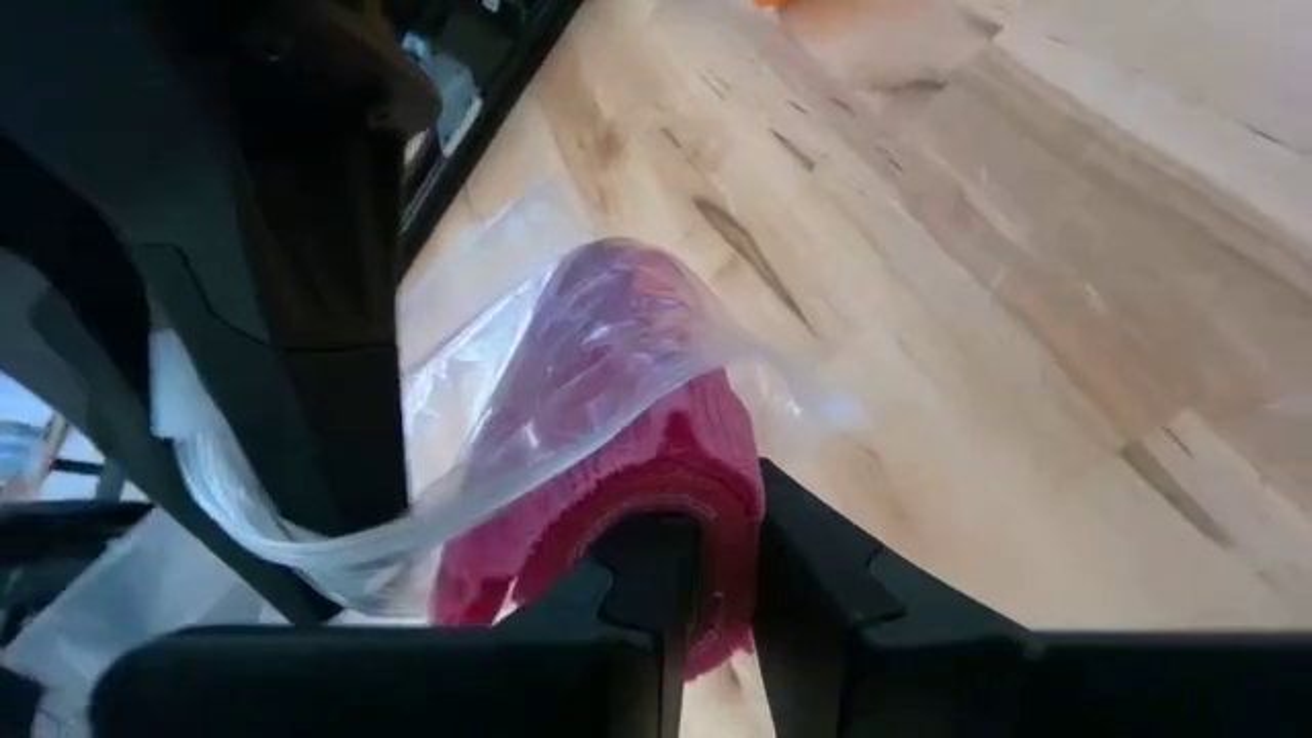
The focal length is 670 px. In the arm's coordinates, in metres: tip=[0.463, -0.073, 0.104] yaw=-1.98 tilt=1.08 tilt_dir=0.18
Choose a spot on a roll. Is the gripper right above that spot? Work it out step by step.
Roll: pixel (638, 482)
Going straight down, the gripper lands at: (722, 491)
Offset right in the image ≈ 0.004 m
Offset up in the image ≈ -0.005 m
Image right, in the arm's axes = (cos(yaw), sin(yaw)) = (cos(-1.98), sin(-1.98)) = (-0.398, -0.917)
Image up, in the arm's axes = (-sin(yaw), cos(yaw)) = (0.917, -0.398)
Move = offset right × image right + offset up × image up = 0.004 × (-0.398, -0.917) + (-0.005) × (0.917, -0.398) = (-0.006, -0.002) m
New position = tip + move = (0.463, -0.073) + (-0.006, -0.002) = (0.457, -0.075) m
Distance to move = √((-0.006)² + (-0.002)²) = 0.006 m
Lined up (within 0.02 m)? 0.006 < 0.02, so yes
